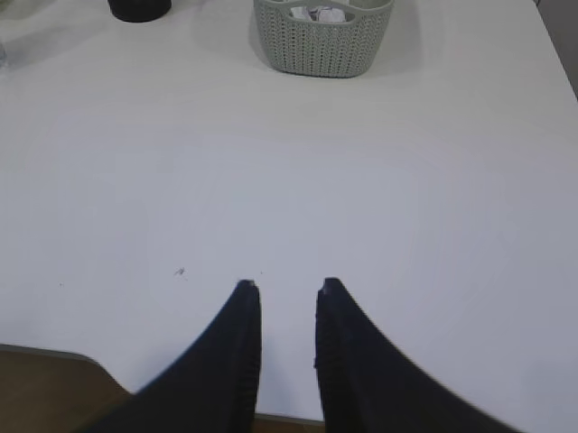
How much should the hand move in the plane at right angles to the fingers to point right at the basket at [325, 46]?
4.9 centimetres right and 2.6 centimetres up
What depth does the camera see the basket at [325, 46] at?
46.9 centimetres
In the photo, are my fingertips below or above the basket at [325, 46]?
below
